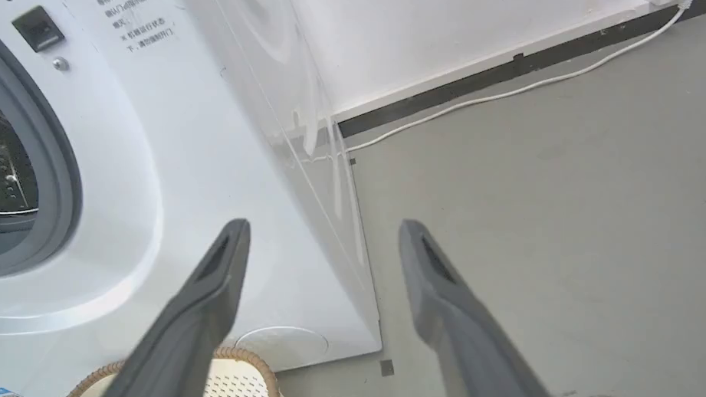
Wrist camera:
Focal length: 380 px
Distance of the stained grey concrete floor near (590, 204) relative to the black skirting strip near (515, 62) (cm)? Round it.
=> 37 cm.
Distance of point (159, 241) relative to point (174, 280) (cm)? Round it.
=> 5 cm.
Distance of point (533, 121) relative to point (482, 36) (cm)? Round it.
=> 20 cm.
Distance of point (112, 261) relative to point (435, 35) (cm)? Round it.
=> 70 cm.
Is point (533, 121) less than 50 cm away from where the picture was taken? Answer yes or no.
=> No.
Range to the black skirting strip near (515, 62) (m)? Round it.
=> 0.81 m.
